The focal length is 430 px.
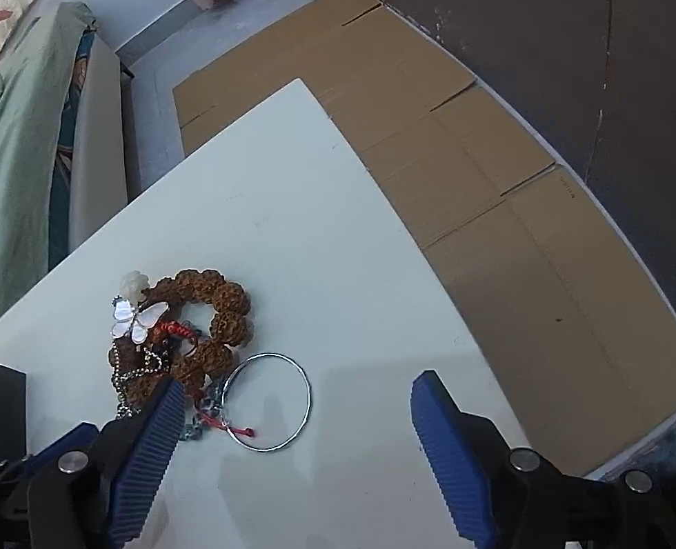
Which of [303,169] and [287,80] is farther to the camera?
[287,80]

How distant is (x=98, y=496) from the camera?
6.4cm

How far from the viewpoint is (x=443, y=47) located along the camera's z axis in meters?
0.868

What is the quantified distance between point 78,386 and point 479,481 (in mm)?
291

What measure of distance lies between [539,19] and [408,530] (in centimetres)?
63.3

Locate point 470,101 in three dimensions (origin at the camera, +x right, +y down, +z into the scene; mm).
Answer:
(276, -349, 786)

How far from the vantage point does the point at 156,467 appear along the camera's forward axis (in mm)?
85

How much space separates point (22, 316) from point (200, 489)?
273 mm

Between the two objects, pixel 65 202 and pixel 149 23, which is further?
pixel 149 23

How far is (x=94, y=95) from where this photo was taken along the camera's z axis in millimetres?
971

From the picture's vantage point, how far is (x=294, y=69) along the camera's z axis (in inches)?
40.40

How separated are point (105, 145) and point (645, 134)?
43.55 inches

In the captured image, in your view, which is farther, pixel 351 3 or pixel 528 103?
pixel 351 3

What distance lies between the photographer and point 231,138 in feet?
0.966

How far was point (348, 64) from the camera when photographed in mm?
960

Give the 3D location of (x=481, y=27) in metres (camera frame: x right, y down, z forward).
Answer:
(0.275, -0.450, 0.655)

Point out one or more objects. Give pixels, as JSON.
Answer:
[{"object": "silver ring", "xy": [267, 402]}]

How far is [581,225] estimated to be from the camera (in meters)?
0.613
